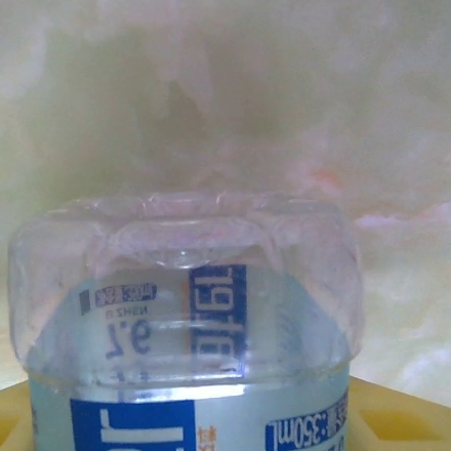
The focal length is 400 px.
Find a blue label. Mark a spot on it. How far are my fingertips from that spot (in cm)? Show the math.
Where the fingertips would meet: pixel (189, 388), depth ≈ 9.3 cm
Blue label: pixel (123, 441), depth ≈ 5.3 cm
Ahead = object depth - fingertip depth = 5.3 - 9.3 = -4.0 cm
Right of the fingertips ≈ -1.0 cm
Down from the fingertips ≈ -0.8 cm
Total distance = √(ahead² + right² + down²) = √((-4.0)² + (-1.0)² + (-0.8)²) = 4.2 cm
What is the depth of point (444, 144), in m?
0.128
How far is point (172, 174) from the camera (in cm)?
12.3
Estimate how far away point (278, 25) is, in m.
0.119
